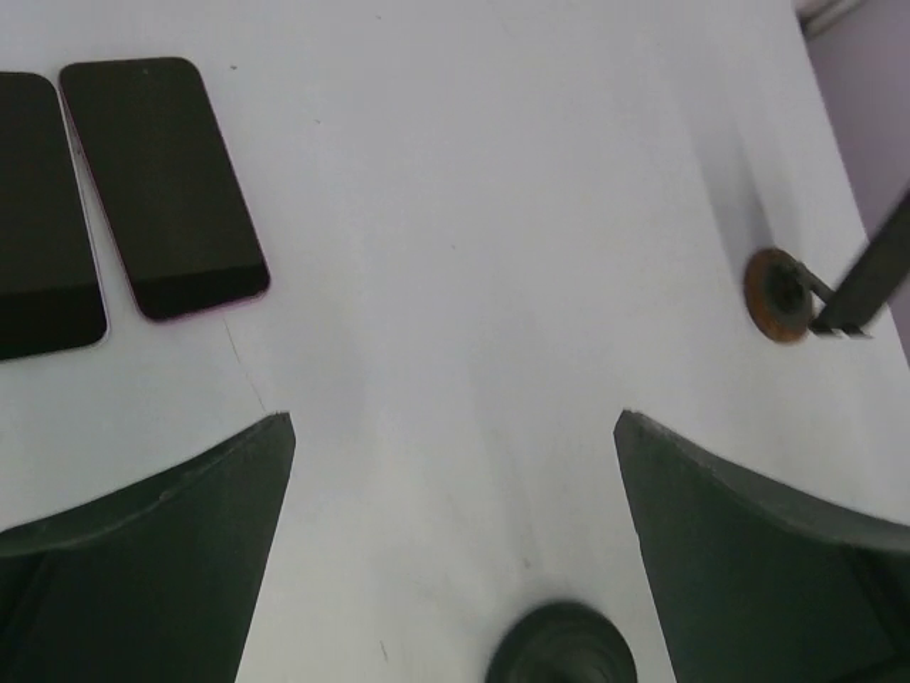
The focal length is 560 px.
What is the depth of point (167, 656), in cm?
8.5
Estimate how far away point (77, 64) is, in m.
0.29
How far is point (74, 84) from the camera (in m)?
0.29
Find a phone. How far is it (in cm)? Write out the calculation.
Pixel: (144, 120)
Edges: (122, 61), (210, 306)
Size in the image = sqrt((210 - 122)^2 + (306 - 61)^2) = 260 px
Actual size: about 14.5 cm
Distance = focal length * actual size / size in the image = 560 * 14.5 / 260 = 31.2 cm
